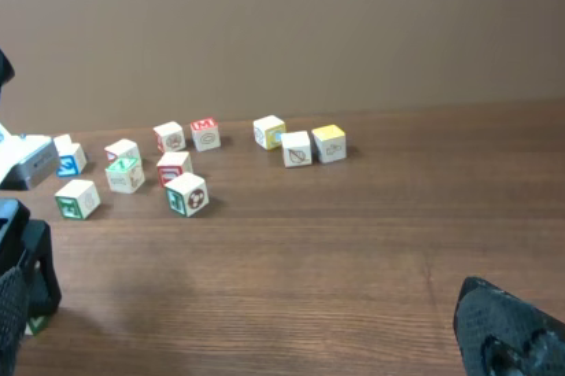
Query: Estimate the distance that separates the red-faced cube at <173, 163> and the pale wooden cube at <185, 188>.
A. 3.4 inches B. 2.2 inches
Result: B. 2.2 inches
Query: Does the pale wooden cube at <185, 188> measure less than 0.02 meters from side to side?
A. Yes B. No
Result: B. No
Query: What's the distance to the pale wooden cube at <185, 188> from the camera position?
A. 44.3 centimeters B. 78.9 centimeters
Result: A. 44.3 centimeters
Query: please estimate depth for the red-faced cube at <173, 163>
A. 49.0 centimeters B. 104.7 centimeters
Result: A. 49.0 centimeters
